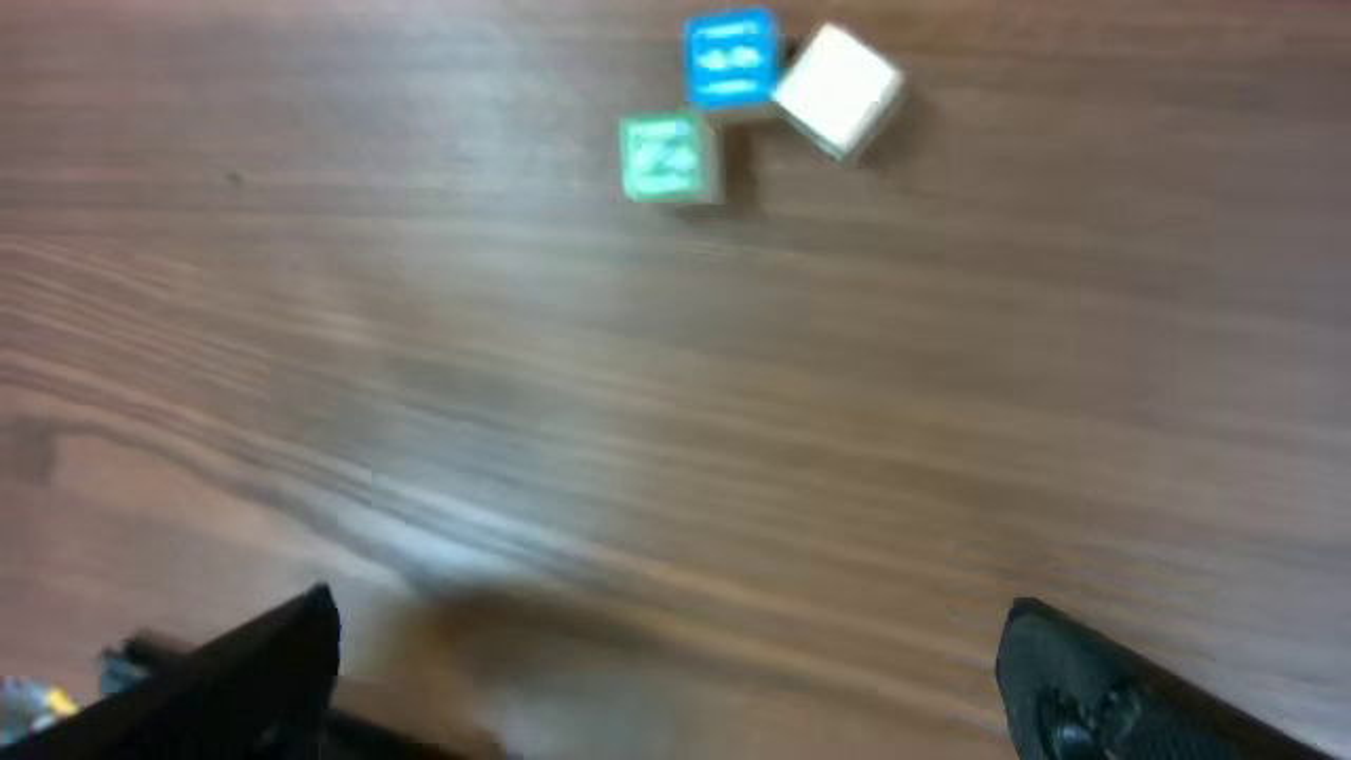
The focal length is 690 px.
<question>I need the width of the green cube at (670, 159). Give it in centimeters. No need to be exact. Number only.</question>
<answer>4</answer>
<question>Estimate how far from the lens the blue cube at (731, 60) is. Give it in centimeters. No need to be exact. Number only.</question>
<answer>24</answer>
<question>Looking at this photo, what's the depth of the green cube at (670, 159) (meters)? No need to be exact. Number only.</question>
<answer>0.25</answer>
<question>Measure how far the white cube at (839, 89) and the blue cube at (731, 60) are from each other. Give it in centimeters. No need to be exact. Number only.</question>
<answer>4</answer>
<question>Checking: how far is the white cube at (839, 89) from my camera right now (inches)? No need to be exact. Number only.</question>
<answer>9</answer>
